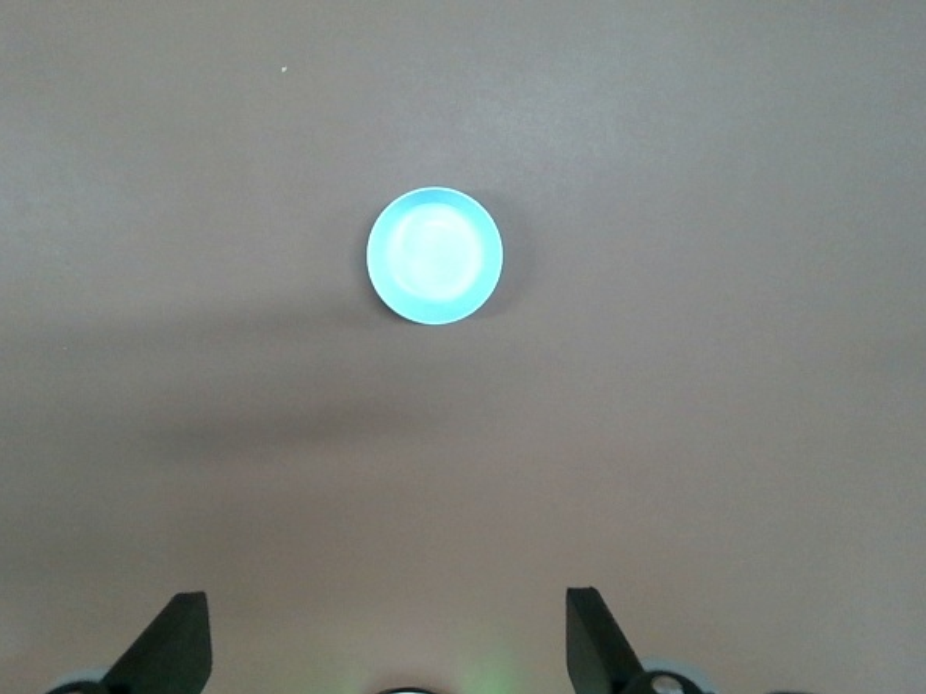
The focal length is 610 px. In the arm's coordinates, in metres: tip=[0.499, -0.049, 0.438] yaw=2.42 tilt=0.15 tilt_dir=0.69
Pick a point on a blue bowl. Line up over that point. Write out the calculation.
Blue bowl: at (436, 256)
Going straight down, the gripper lands at: (423, 320)
Gap right in the picture ≈ 0.013 m
Gap up in the picture ≈ 0.063 m
Picture right, in the arm's axes = (cos(yaw), sin(yaw)) = (cos(2.42), sin(2.42)) = (-0.751, 0.661)
Picture up, in the arm's axes = (-sin(yaw), cos(yaw)) = (-0.661, -0.751)
Move = gap right × picture right + gap up × picture up = 0.013 × (-0.751, 0.661) + 0.063 × (-0.661, -0.751) = (-0.051, -0.039) m
New position = tip + move = (0.499, -0.049) + (-0.051, -0.039) = (0.448, -0.088) m
Distance to move = √((-0.051)² + (-0.039)²) = 0.064 m
Lined up already (within 0.02 m)? 0.064 ≥ 0.02, so no
